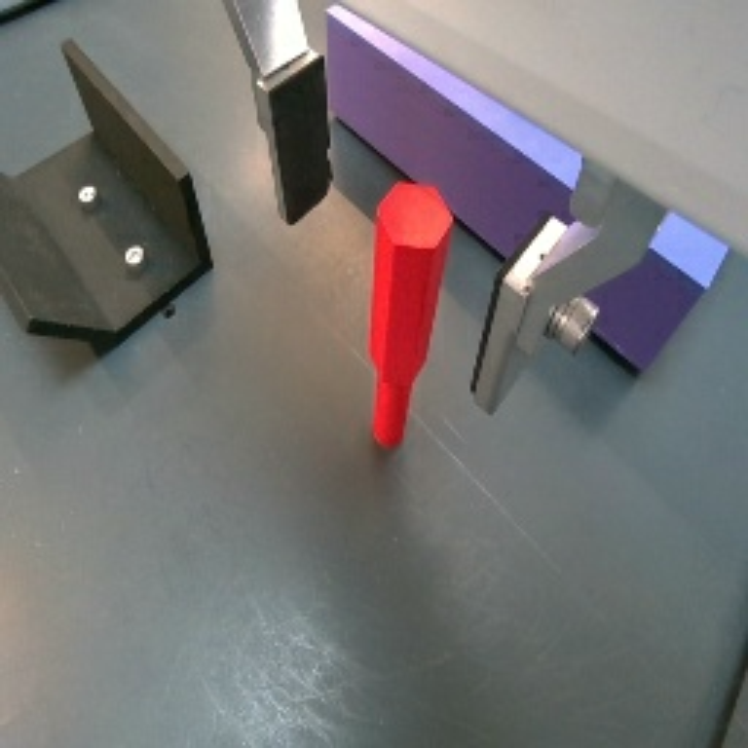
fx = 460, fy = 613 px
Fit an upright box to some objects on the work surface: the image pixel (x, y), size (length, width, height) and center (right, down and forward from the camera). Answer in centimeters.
- red hexagonal peg: [413, 223]; [2.1, 1.9, 9.9]; [0.9, -0.7, 17.3] cm

